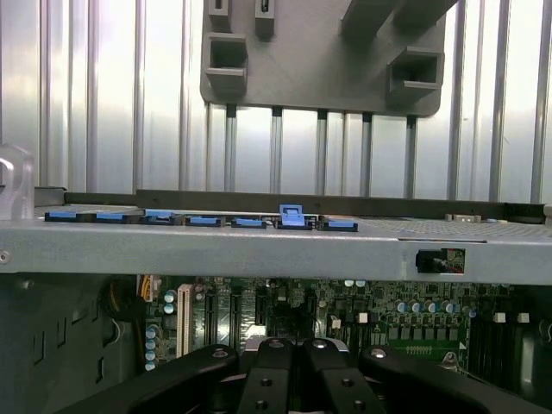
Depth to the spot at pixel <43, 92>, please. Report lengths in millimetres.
Looks like 282 millimetres.
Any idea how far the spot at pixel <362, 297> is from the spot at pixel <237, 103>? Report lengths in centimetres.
Straight line: 19.6 centimetres.
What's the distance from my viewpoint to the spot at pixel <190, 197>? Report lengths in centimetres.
28.1 centimetres or so.
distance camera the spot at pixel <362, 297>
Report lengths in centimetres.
I'd say 28.5 centimetres.
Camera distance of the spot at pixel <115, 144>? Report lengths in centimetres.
Maybe 28.7 centimetres.
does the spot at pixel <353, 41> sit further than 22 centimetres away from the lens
yes
